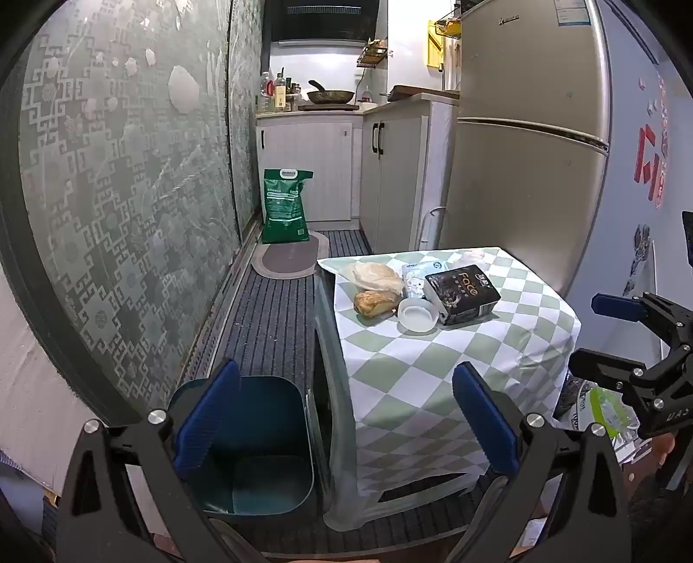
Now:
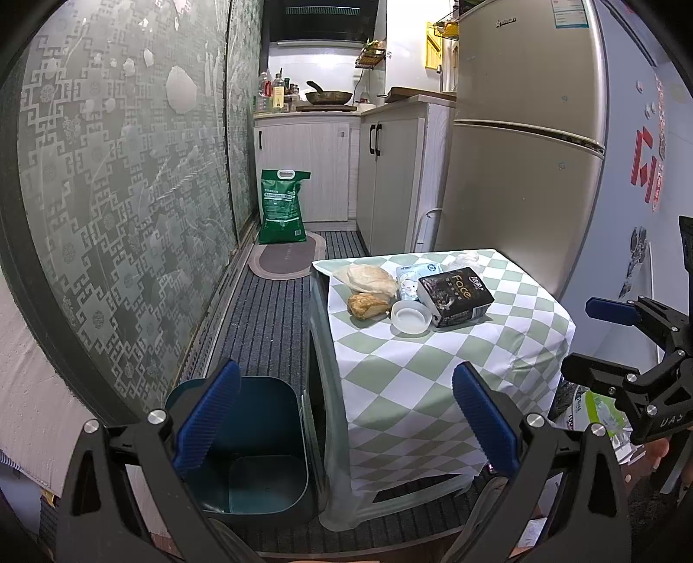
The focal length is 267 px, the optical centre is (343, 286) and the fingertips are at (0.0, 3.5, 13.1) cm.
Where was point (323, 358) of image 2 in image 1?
[329, 357]
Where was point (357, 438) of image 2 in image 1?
[364, 437]
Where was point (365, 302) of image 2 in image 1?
[371, 300]
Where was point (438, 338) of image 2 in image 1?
[446, 336]
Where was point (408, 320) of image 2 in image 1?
[415, 317]
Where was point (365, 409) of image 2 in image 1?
[373, 407]
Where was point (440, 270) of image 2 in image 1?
[446, 268]
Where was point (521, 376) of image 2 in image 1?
[528, 374]
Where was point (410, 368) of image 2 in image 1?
[418, 366]
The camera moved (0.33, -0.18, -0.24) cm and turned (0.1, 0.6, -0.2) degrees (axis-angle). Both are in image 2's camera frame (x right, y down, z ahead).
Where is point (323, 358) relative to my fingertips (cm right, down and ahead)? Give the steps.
In image 1: (329, 357)
Lens distortion: small
With the camera's turn undone = (329, 357) rotated by (-0.1, -0.6, 0.2) degrees = (326, 357)
Parallax in x = 326 - 323 = 3 px, too small to triangulate
Estimated depth ≈ 29.9 cm
Right of the camera ≈ -2.3 cm
Down from the camera ≈ 8.3 cm
From the fingertips = (right, down, depth) - fingertips = (-2.3, 8.3, 29.9) - (0.0, 3.5, 13.1) = (-2.3, 4.8, 16.8) cm
Between the fingers? no
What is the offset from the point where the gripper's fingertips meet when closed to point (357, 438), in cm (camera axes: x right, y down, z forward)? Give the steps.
In image 1: (364, 437)
Lens distortion: too large to triangulate
Estimated depth ≈ 19.1 cm
Right of the camera ≈ 1.1 cm
Down from the camera ≈ 12.3 cm
From the fingertips = (right, down, depth) - fingertips = (1.1, 12.3, 19.1) - (0.0, 3.5, 13.1) = (1.1, 8.8, 6.0) cm
Between the fingers? no
